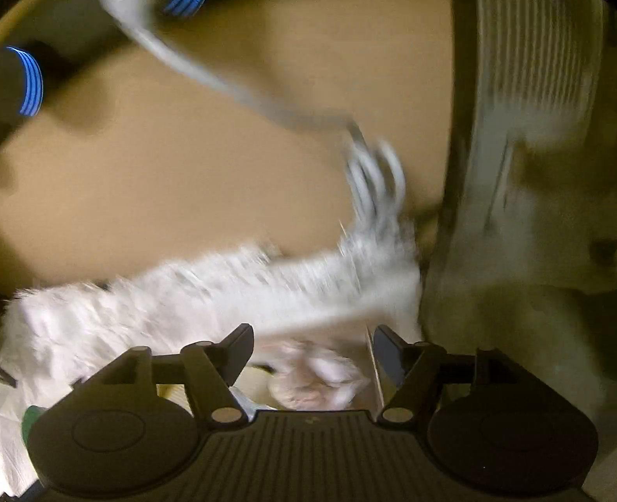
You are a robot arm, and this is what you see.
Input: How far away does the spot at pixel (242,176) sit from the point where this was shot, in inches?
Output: around 9.2 inches
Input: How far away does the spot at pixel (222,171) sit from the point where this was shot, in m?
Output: around 0.228 meters
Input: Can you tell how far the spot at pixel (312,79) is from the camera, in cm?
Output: around 18.8 centimeters
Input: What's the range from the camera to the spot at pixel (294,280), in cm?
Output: around 25.0 centimeters
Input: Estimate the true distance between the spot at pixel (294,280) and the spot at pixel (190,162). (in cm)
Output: around 13.4 centimeters
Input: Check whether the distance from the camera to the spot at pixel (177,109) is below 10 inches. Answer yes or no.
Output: yes
